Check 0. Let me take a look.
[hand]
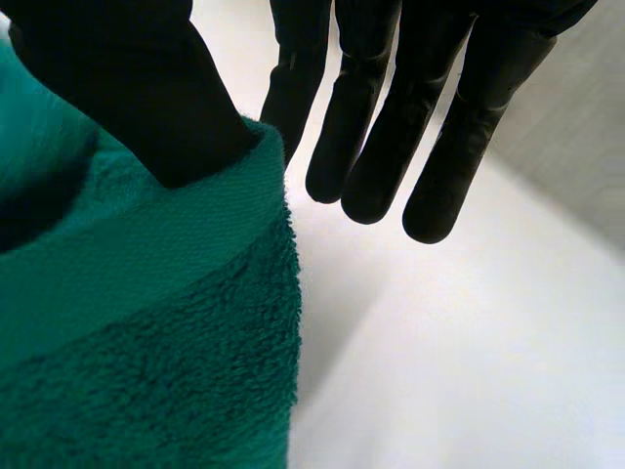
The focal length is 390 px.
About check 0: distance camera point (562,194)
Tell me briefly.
Point (562,194) sits about 59.2 centimetres away.
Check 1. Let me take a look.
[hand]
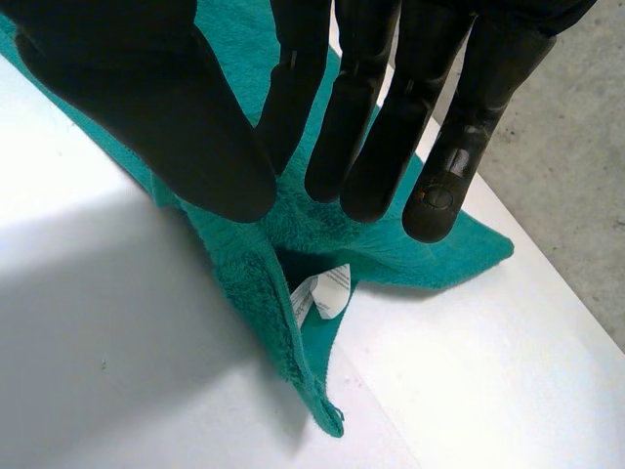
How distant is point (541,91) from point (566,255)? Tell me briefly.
About 25.7 centimetres, straight-line.
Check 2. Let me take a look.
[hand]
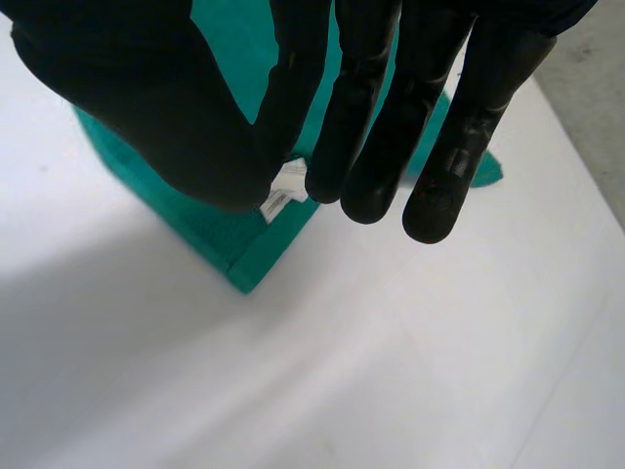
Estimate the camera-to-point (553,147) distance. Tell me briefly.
Point (553,147) sits about 60.8 centimetres away.
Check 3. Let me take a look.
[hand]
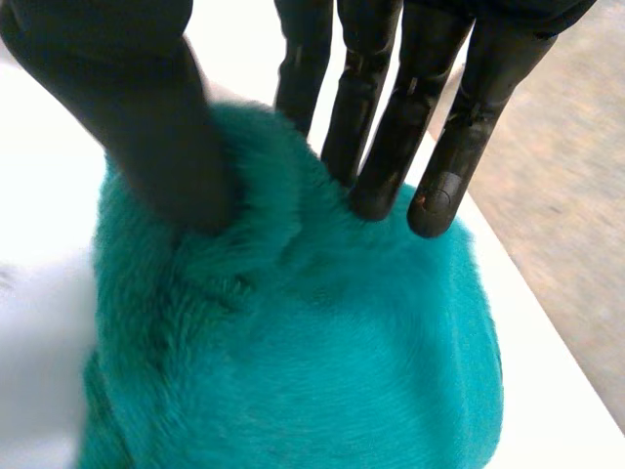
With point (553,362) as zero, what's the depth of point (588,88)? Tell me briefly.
Roughly 11.4 centimetres farther from the camera.
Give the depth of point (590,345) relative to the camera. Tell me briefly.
Its depth is about 54.5 centimetres.
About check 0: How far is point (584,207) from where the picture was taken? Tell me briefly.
Approximately 58.3 centimetres.
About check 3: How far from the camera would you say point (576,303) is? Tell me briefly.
Around 56.7 centimetres.
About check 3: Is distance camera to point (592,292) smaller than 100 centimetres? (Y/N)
Y
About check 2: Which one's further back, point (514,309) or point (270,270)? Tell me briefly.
That would be point (514,309).
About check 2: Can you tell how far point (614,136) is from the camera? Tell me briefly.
About 60.0 centimetres.
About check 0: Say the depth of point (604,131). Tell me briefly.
53.4 centimetres from the camera.
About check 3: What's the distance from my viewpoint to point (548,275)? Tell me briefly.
I'd say 60.4 centimetres.
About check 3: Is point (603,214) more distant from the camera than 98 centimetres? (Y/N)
N
